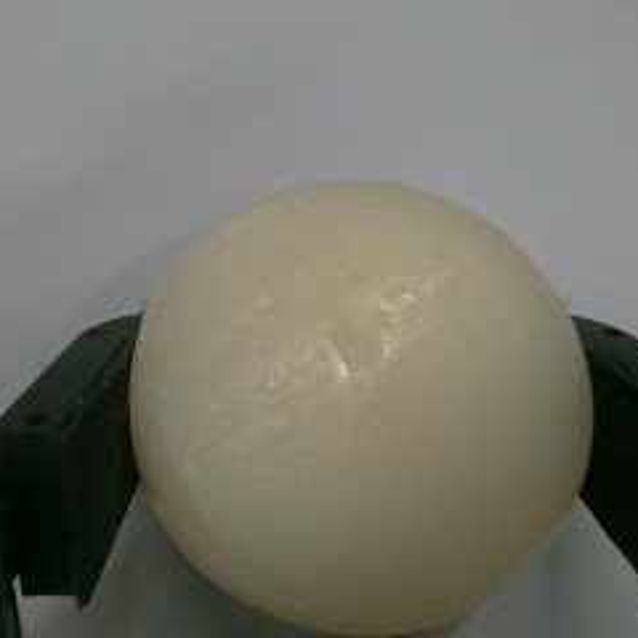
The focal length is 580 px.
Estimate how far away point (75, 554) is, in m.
0.068
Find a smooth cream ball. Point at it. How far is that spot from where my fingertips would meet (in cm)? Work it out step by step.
Where the fingertips would meet: pixel (333, 357), depth: about 11.4 cm
Smooth cream ball: pixel (360, 378), depth: about 6.7 cm
Forward = object depth - fingertip depth = 6.7 - 11.4 = -4.7 cm
Right of the fingertips: about -0.1 cm
Down from the fingertips: about -0.1 cm
Straight-line distance = sqrt(forward^2 + right^2 + down^2) = sqrt((-4.7)^2 + (-0.1)^2 + (-0.1)^2) = 4.7 cm
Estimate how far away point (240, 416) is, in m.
0.069
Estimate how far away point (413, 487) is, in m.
0.065
